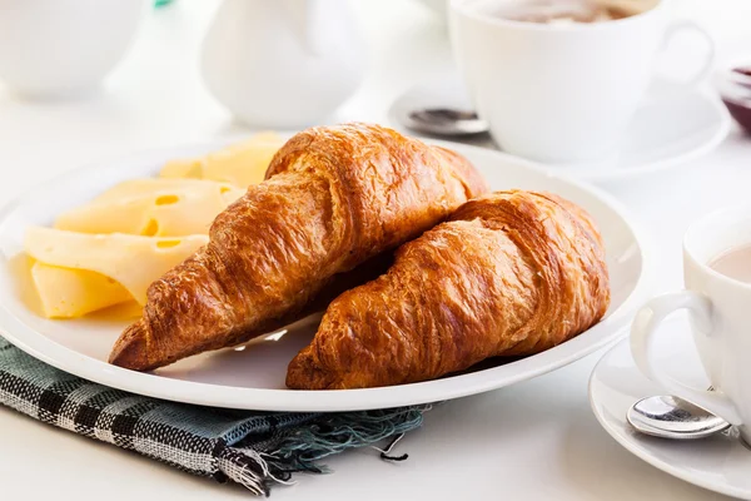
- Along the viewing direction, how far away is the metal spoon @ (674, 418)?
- 21.5 inches
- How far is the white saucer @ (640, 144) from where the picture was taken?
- 32.4 inches
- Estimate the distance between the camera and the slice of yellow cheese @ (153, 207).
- 26.5 inches
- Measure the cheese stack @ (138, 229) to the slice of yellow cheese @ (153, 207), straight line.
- 0.4 inches
